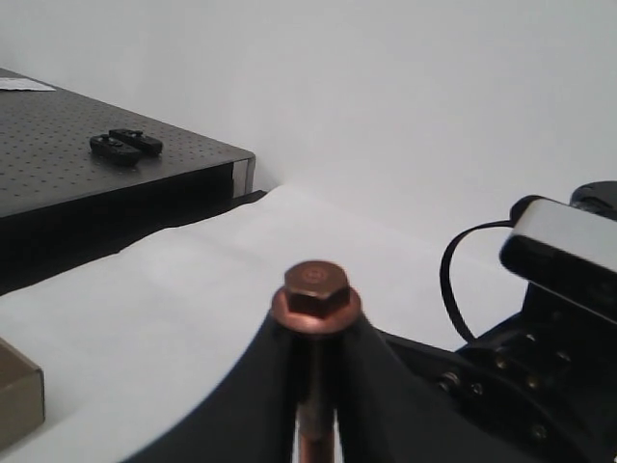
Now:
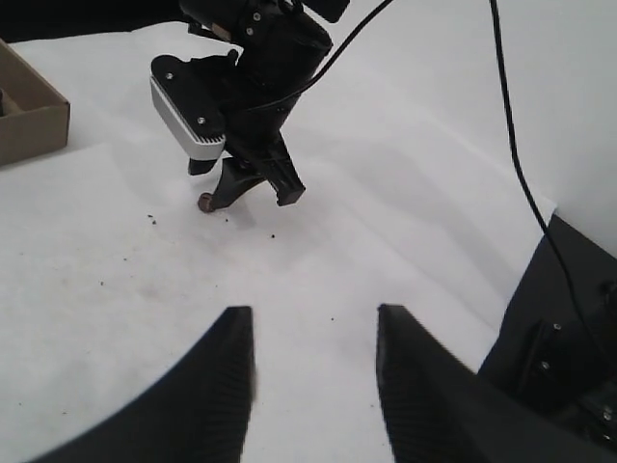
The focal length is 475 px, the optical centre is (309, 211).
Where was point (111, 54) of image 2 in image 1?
[98, 284]
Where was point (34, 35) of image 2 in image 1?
[12, 285]
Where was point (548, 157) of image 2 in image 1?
hidden
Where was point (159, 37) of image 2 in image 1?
[150, 249]
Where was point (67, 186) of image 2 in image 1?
out of view
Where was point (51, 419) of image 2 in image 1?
out of view
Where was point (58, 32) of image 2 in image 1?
[39, 274]
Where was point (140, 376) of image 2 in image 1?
out of view
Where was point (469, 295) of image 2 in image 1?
out of view
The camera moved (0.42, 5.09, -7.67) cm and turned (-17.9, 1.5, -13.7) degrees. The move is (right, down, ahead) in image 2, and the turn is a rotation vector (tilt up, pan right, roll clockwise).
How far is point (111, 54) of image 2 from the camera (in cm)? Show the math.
Same point in image 1: (98, 284)
Lens distortion: small
With the camera's turn undone = (98, 284) rotated by (17.9, -1.5, 13.7) degrees = (85, 80)
Parallax in x = 85 - 111 = -26 px
Pixels from centre = 85 - 309 = -224 px
Depth = (focal length * move right - pixels from centre * move ahead) / parallax = (475 * 0.42 - (-224) * (-7.67)) / (-26) = (199.5 - 1718.08) / (-26) = -1518.58 / (-26) = 58.4 cm
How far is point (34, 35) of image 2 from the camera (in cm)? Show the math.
Same point in image 1: (12, 285)
Lens distortion: small
With the camera's turn undone = (12, 285) rotated by (17.9, -1.5, 13.7) degrees = (-4, 59)
Parallax in x = -4 - 34 = -38 px
Pixels from centre = -4 - 309 = -313 px
Depth = (focal length * move right - pixels from centre * move ahead) / parallax = (475 * 0.42 - (-313) * (-7.67)) / (-38) = (199.5 - 2400.71) / (-38) = -2201.21 / (-38) = 57.9 cm
